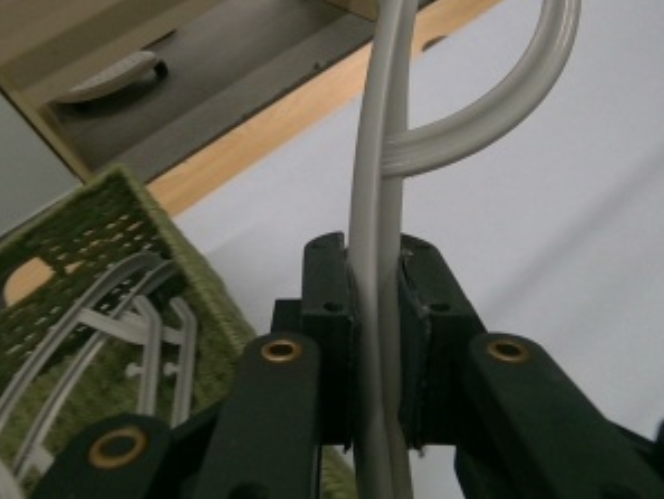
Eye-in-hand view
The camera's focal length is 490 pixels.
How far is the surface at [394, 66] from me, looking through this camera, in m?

0.113 m

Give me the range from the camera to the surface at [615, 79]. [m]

0.436 m

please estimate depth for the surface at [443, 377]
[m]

0.084 m

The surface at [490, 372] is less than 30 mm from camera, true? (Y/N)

N

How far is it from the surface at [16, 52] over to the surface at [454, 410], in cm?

143.9 cm

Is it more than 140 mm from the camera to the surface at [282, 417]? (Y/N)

N

